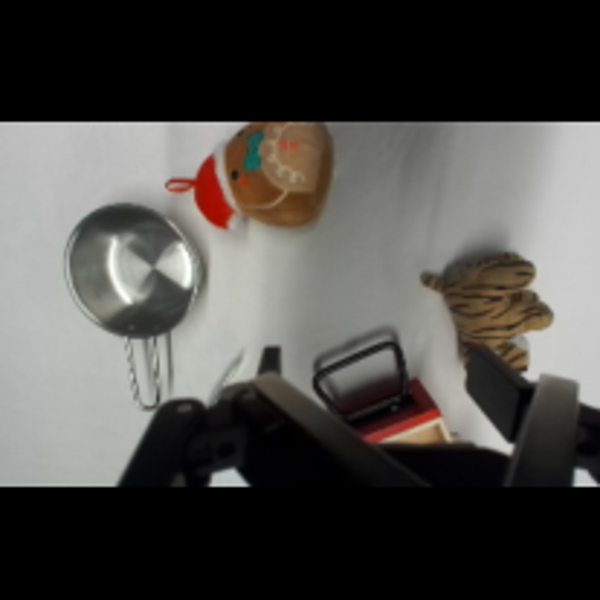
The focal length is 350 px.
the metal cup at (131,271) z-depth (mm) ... 393
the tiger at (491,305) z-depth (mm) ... 319
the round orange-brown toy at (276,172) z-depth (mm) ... 291
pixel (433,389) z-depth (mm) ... 409
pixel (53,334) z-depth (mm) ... 420
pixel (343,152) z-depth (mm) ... 362
